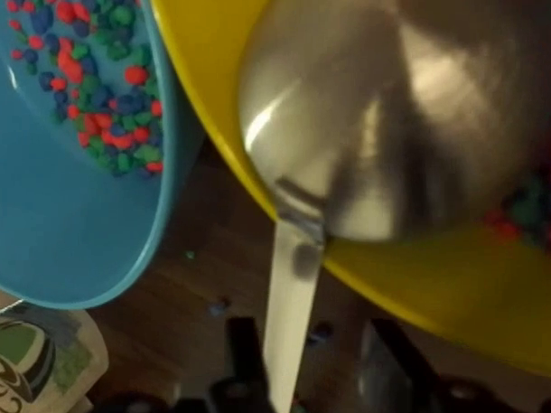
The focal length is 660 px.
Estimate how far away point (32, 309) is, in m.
0.342
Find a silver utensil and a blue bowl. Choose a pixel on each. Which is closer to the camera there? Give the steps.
Silver utensil: pixel (407, 61), depth ≈ 12.0 cm
Blue bowl: pixel (50, 224), depth ≈ 27.3 cm
Comparison: 12.0 < 27.3
Closer to the camera: silver utensil
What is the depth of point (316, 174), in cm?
13.2
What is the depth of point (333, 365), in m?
0.255
